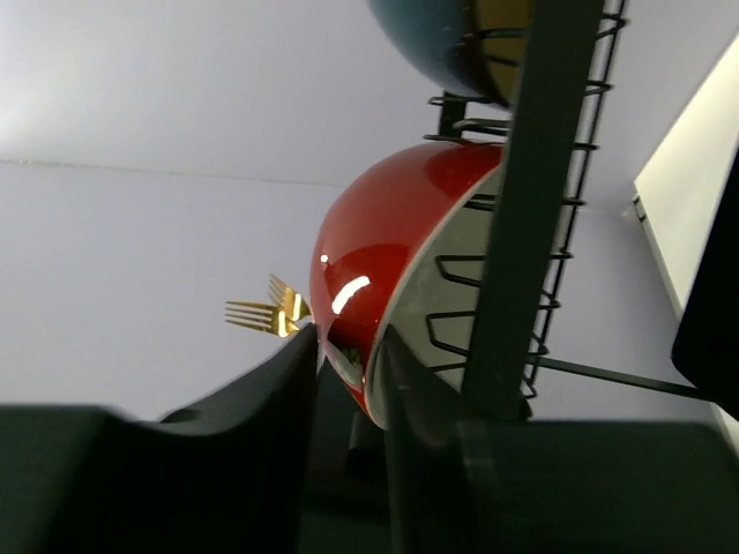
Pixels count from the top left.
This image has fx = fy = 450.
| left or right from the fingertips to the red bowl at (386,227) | Right |
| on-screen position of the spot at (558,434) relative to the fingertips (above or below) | Below |
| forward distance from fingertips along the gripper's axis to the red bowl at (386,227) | 1.9 cm |
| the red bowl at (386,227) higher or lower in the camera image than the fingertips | Higher |
